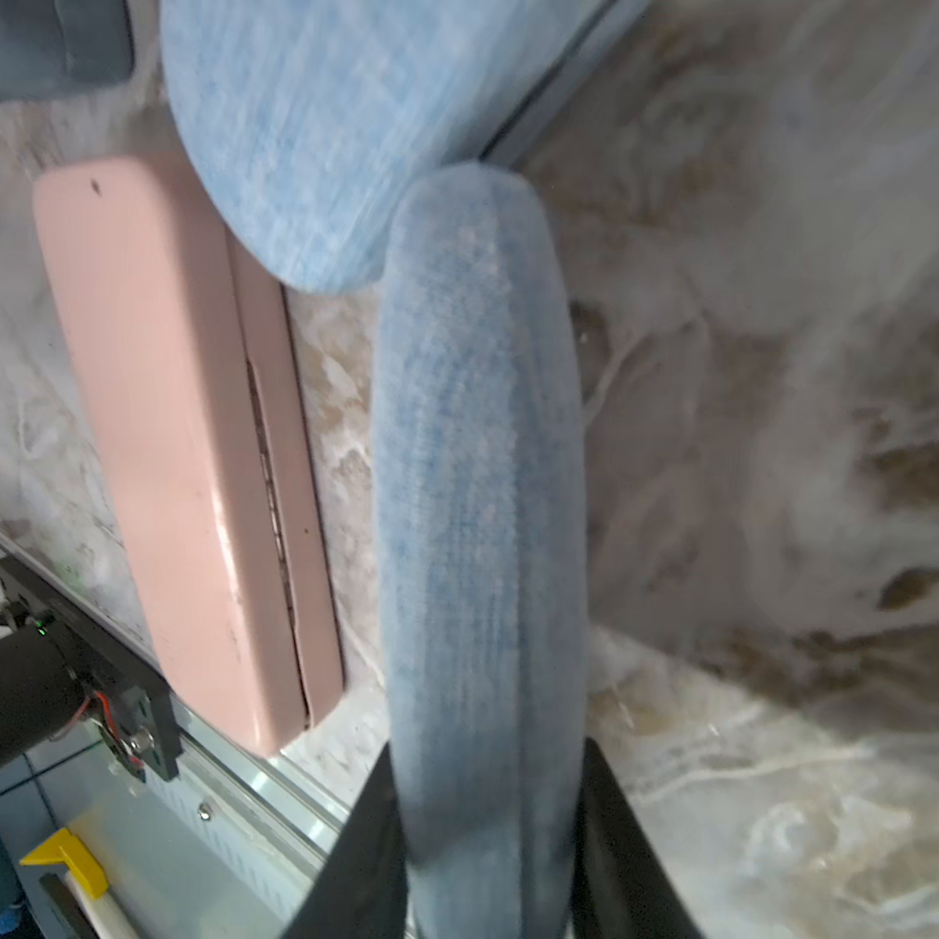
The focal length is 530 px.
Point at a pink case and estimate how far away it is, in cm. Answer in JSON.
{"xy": [171, 304], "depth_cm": 11.5}
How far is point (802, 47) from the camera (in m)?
0.072
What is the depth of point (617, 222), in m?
0.091
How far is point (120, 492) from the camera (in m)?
0.159
